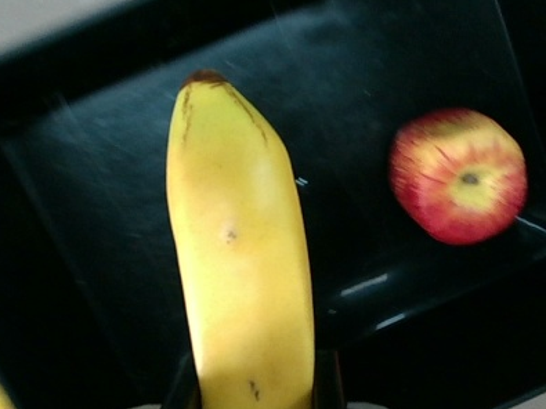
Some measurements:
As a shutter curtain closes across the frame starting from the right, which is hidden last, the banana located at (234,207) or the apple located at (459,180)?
The banana
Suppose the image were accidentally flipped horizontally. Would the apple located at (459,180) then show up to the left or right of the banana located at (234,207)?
Left
